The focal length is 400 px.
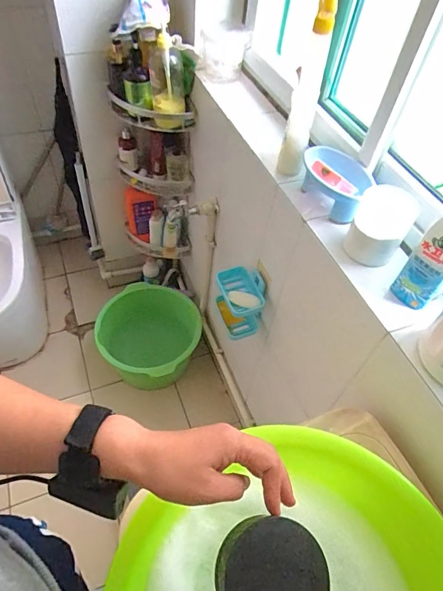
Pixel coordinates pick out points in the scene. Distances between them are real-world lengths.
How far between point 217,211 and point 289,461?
0.743 m

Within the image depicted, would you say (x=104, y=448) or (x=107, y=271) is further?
(x=107, y=271)

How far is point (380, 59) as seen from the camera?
780 millimetres

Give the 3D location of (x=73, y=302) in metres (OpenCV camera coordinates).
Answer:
(-0.665, 0.032, 1.803)

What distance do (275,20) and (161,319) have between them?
0.935 m

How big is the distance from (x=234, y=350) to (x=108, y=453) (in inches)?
42.93

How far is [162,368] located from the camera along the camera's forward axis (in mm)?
1274

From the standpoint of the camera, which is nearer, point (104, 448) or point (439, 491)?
point (104, 448)

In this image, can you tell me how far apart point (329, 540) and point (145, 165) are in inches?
45.72

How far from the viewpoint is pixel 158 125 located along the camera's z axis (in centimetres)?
107.3

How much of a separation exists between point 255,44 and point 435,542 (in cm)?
101.6

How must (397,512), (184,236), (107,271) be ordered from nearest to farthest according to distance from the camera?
(397,512) → (184,236) → (107,271)

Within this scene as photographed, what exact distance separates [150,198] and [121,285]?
19.72 inches

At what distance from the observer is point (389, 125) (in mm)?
642

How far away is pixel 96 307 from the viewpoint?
5.847ft

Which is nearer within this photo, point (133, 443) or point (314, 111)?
point (133, 443)

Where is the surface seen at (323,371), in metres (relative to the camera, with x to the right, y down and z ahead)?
(0.346, 0.259, 1.371)

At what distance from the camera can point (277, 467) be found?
1.145 feet

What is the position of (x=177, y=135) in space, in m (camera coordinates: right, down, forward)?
(-0.122, -0.446, 1.121)

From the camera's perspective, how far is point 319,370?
137.4 centimetres

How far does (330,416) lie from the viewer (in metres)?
0.642

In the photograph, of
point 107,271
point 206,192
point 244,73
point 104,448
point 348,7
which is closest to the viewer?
point 104,448

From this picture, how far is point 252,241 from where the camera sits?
4.249 feet
